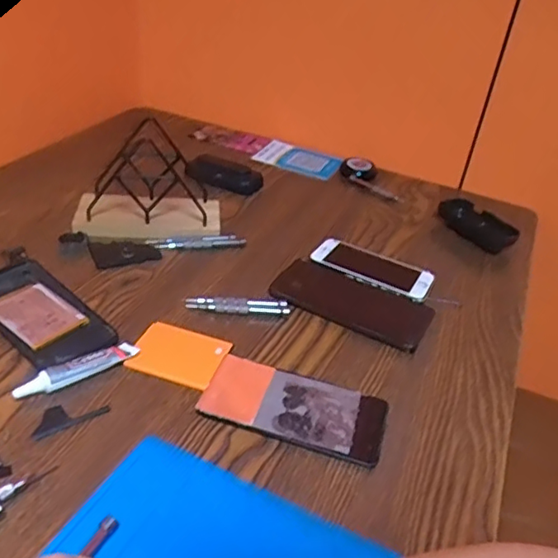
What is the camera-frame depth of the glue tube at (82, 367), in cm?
49.8
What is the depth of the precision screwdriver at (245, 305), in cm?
60.0
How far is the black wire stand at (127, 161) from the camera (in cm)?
70.0
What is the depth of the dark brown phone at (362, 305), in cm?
62.9
